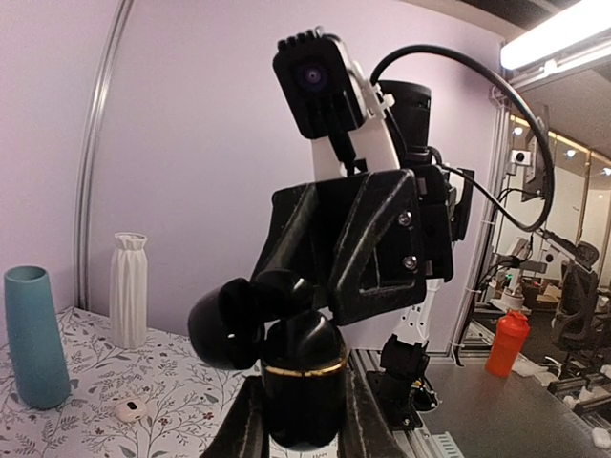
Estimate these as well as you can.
depth diff the spot at <159, 364> - the spot at <297, 345>	497 mm
the spot at <444, 41> depth from viewpoint	704 mm
more distant of the spot at <286, 140> / the spot at <511, 297>	The spot at <511, 297>
